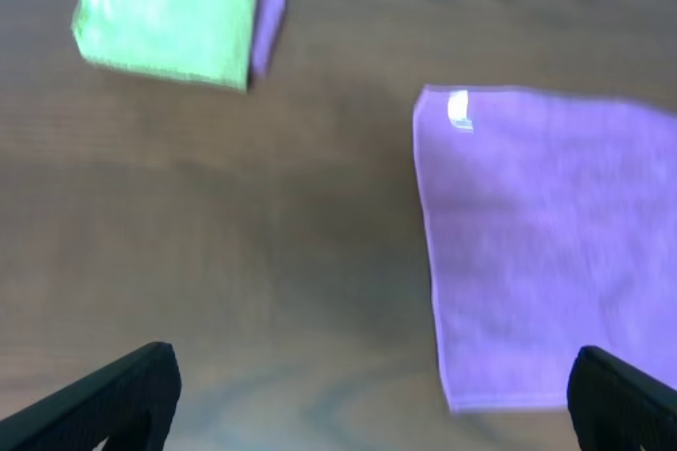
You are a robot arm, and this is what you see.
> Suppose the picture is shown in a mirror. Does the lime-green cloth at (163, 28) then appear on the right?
yes
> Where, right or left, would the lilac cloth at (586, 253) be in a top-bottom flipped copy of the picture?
right
